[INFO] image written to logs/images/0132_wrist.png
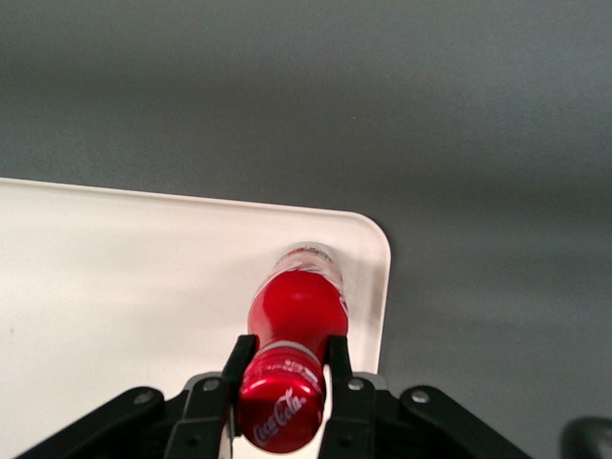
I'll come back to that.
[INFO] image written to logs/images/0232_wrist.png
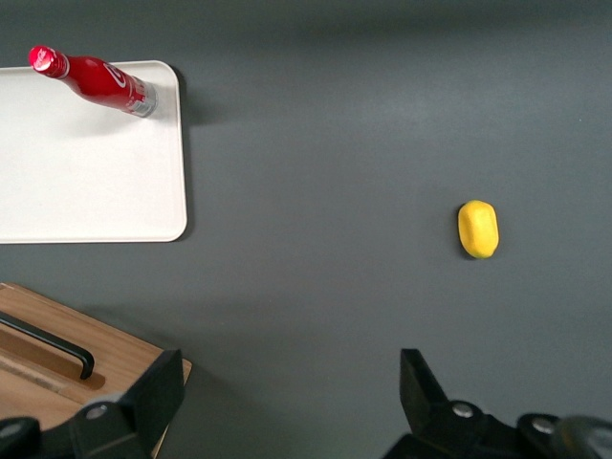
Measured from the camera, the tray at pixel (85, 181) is 21.9 inches away.
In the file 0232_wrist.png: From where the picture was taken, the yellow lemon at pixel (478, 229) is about 19.3 inches away.
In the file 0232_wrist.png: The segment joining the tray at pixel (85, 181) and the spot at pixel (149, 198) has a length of 4.1 inches.
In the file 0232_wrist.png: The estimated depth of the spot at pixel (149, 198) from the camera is 21.8 inches.
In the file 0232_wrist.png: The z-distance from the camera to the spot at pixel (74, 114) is 21.4 inches.
